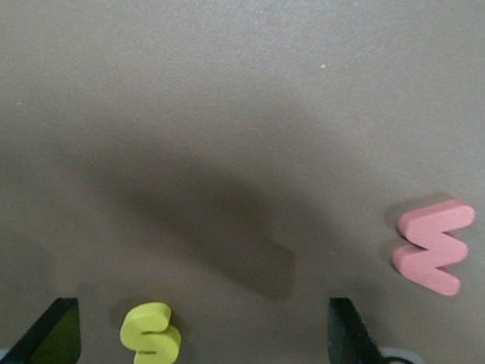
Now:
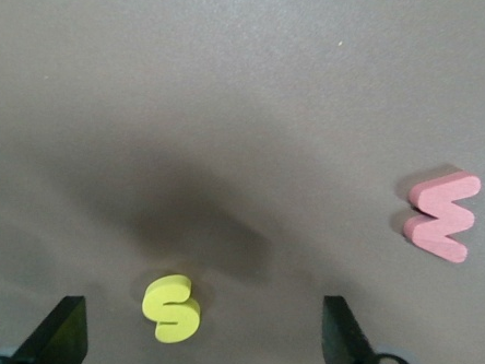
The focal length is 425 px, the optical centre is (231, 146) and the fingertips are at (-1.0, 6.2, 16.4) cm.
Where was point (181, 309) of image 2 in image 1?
[160, 339]
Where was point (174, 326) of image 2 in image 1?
[152, 355]
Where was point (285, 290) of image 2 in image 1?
[269, 319]
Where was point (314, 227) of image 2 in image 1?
[297, 256]
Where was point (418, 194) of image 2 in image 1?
[408, 223]
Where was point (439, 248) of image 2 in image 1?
[430, 280]
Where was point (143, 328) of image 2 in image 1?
[122, 356]
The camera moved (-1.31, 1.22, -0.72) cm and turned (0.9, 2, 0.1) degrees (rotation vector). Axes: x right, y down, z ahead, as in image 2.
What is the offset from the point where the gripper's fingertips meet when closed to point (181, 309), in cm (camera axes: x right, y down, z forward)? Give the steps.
Same point in image 1: (160, 339)
Lens distortion: small
Without the rotation = (160, 339) rotated by (-0.9, -2, -0.1) degrees = (144, 349)
Shift in y = 349 − 309 = 40 px
Pixels from centre = 349 − 146 = 203 px
Depth = (focal length × move down − pixels from centre × move ahead) ÷ shift = (425 × 1.22 − 203 × (-0.72)) ÷ 40 = (518.5 − (-146.16)) ÷ 40 = 664.66 ÷ 40 = 16.6 cm
Right of the camera = (x − centre x) × depth ÷ focal length = (181 − 231) × 16.6 ÷ 425 = -2.0 cm
Down from the camera = (y − centre y) × depth ÷ focal length = (309 − 146) × 16.6 ÷ 425 = 6.4 cm
Offset = (right, down, depth) − fingertips = (-2.0, 6.4, 16.6) − (-1.0, 6.2, 16.4) = (-1.0, 0.2, 0.2) cm
Between the fingers? yes
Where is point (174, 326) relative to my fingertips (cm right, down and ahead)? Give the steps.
Same point in image 1: (152, 355)
Lens distortion: small
Without the rotation = (152, 355) rotated by (-0.9, -2, -0.1) degrees = (136, 365)
Shift in y = 365 − 326 = 39 px
Pixels from centre = 365 − 146 = 219 px
Depth = (focal length × move down − pixels from centre × move ahead) ÷ shift = (425 × 1.22 − 219 × (-0.72)) ÷ 39 = (518.5 − (-157.68)) ÷ 39 = 676.18 ÷ 39 = 17.3 cm
Right of the camera = (x − centre x) × depth ÷ focal length = (174 − 231) × 17.3 ÷ 425 = -2.3 cm
Down from the camera = (y − centre y) × depth ÷ focal length = (326 − 146) × 17.3 ÷ 425 = 7.3 cm
Offset = (right, down, depth) − fingertips = (-2.3, 7.3, 17.3) − (-1.0, 6.2, 16.4) = (-1.3, 1.1, 0.9) cm
Between the fingers? maybe
